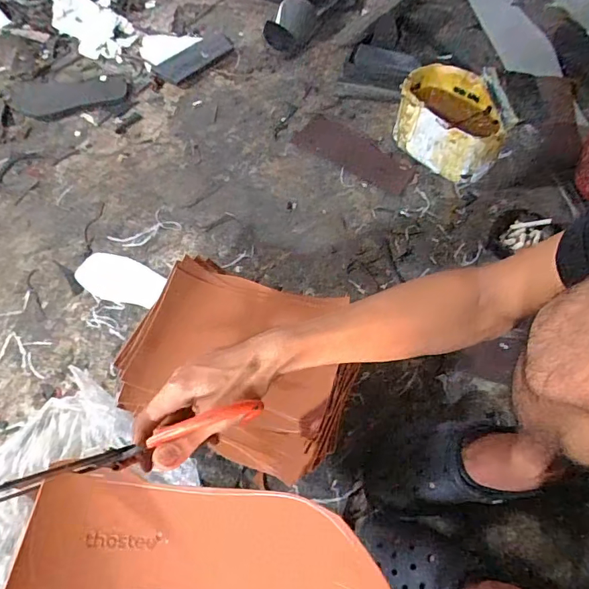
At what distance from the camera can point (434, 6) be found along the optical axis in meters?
1.070

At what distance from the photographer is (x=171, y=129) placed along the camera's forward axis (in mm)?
941

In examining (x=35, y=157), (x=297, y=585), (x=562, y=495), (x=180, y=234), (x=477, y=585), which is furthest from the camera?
(x=35, y=157)

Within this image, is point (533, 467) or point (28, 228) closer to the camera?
point (533, 467)

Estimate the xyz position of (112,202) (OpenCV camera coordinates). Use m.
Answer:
(-0.344, -0.173, 0.857)

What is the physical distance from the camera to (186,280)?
1.997 feet

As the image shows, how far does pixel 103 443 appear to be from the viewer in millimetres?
623

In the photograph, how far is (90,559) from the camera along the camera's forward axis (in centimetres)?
31.2

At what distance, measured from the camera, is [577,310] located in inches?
9.68

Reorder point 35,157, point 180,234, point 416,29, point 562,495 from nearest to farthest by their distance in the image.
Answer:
point 562,495 → point 180,234 → point 35,157 → point 416,29

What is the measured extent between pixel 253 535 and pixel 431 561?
0.311 metres

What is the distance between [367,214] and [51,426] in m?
0.610

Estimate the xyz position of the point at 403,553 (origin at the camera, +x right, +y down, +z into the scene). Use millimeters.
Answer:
(130, 309, 533)

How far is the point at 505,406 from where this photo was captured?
65.7 cm

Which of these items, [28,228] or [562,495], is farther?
[28,228]

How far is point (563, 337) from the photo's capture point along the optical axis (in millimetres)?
248

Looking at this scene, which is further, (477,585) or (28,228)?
(28,228)

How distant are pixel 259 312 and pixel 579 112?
0.775 meters

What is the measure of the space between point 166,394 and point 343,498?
1.096ft

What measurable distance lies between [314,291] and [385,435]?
256 mm

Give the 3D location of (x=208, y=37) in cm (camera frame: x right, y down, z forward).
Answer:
(-20.1, -59.8, 106.0)

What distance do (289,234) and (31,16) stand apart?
3.015 ft

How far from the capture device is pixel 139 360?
21.99 inches
